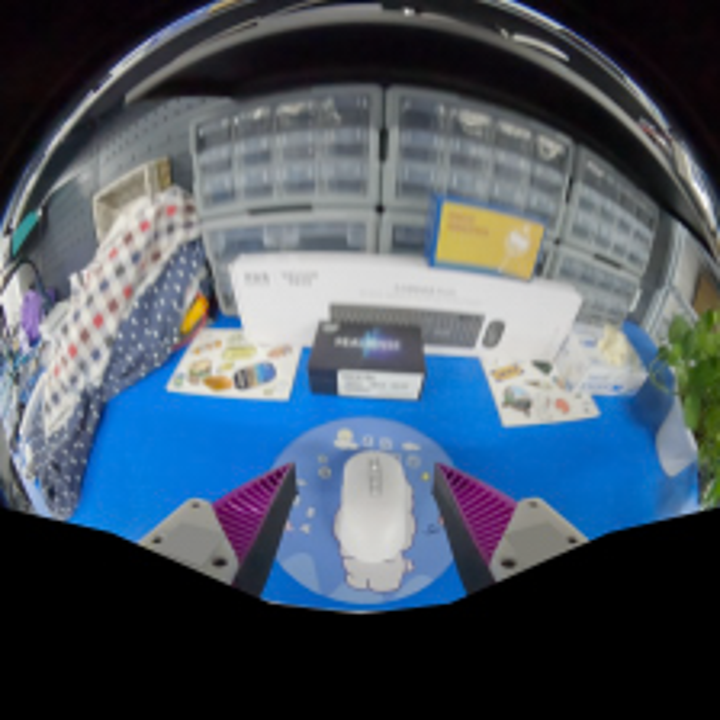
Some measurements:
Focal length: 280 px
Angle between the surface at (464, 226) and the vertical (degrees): 2
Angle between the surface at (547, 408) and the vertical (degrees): 90
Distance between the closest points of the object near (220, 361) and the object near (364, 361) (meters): 0.03
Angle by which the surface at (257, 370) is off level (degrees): 0
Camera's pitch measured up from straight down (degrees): 46
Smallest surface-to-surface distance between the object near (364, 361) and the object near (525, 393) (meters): 0.11
